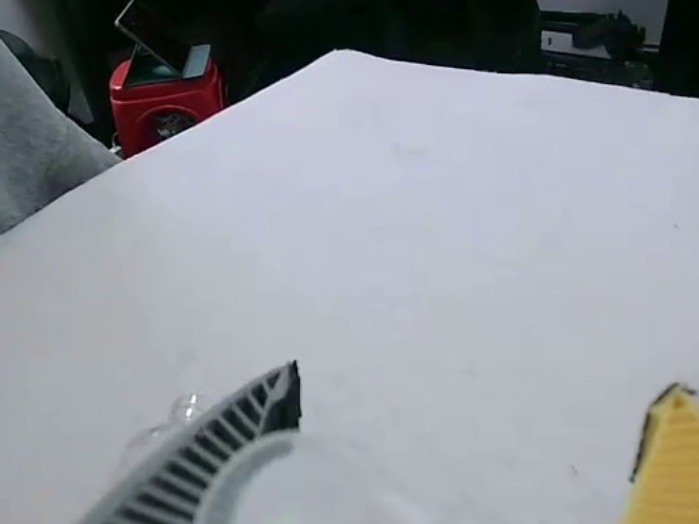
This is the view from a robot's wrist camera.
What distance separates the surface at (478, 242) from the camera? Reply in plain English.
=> The scene depth at the surface at (478, 242) is 12.6 in.
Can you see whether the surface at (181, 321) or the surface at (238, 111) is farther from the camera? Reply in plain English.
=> Comparing the surface at (181, 321) with the surface at (238, 111), the object at greater depth is the surface at (238, 111).
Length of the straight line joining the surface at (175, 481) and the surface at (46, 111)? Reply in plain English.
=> The segment joining the surface at (175, 481) and the surface at (46, 111) has a length of 15.5 in.
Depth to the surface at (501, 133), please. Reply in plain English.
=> The surface at (501, 133) appears at a camera distance of 16.1 in.
